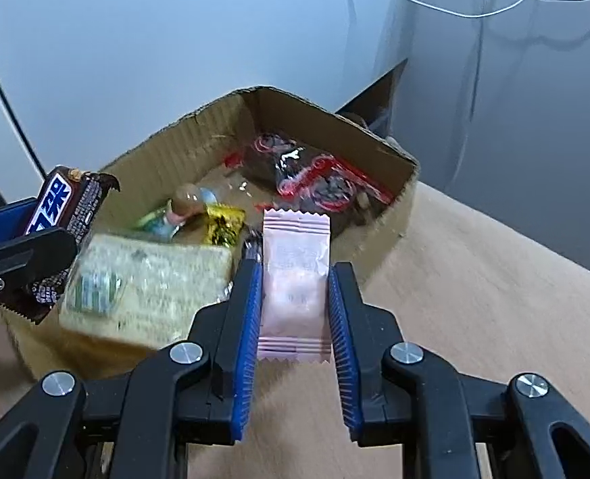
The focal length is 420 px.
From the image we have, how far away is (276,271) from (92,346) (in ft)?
0.543

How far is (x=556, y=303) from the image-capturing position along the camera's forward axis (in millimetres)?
257

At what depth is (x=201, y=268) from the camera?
249mm

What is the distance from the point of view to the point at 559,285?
0.265 metres

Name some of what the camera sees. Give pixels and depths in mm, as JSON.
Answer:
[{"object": "pale bread-like pack", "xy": [145, 285], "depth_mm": 238}, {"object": "pink sachet", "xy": [295, 282], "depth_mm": 126}]

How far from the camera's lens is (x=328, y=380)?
243 millimetres

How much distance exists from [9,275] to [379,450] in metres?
0.203

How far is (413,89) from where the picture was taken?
2.405ft

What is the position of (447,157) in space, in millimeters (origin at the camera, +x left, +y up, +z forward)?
(-304, 155, 780)

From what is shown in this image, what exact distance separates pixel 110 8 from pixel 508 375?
15.14 inches

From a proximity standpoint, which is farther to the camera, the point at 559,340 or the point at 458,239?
the point at 458,239

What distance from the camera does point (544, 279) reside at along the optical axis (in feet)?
0.883

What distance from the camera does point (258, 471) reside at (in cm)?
20.9

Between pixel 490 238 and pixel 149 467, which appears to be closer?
pixel 149 467

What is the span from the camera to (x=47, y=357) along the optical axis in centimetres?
21.6

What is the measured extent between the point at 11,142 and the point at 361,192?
0.872ft

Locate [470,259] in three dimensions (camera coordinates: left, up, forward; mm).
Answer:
(-127, -18, 285)

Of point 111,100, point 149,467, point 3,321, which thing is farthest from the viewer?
point 111,100
